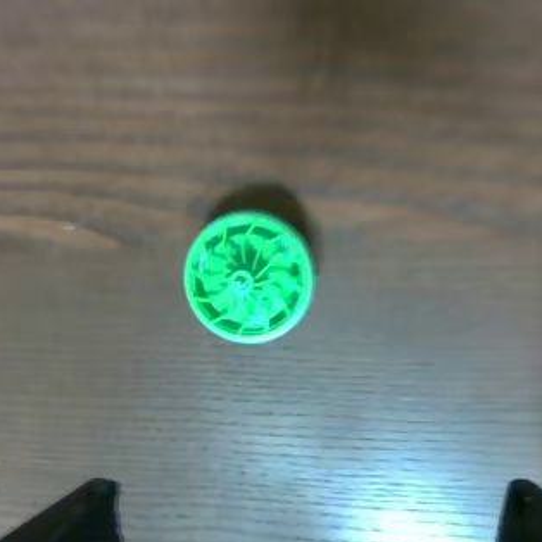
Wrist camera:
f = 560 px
Tell me how wide the small round green plastic toy at (249, 259) is. Use meters.
0.051 m
How far back from the lens is the small round green plastic toy at (249, 259)? Use meters.
0.217 m
